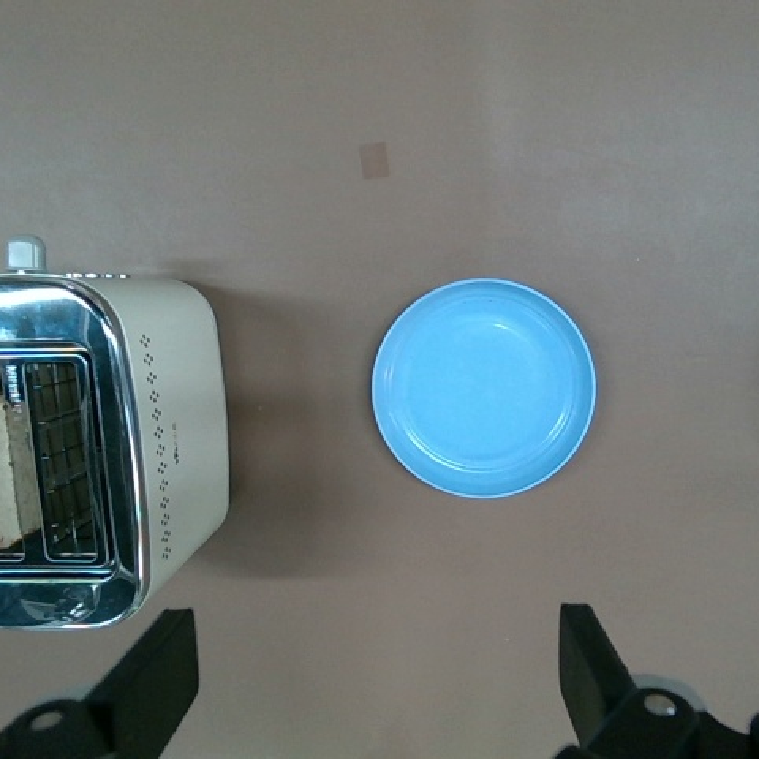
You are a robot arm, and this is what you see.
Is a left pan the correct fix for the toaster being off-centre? yes
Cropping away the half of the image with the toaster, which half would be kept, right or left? right
